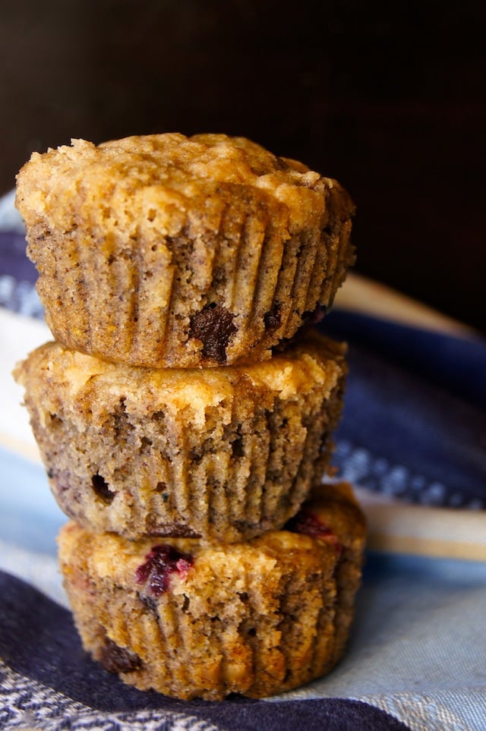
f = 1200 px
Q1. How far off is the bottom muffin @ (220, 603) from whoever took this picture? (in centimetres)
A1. 26.6cm

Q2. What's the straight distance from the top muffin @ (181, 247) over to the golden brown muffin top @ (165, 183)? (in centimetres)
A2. 1.3cm

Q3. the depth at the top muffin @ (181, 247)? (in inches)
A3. 9.4in

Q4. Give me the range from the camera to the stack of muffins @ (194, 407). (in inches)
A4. 9.8in

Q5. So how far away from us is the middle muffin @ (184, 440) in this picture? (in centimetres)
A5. 25.3cm

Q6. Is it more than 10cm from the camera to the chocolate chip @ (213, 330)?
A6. Yep

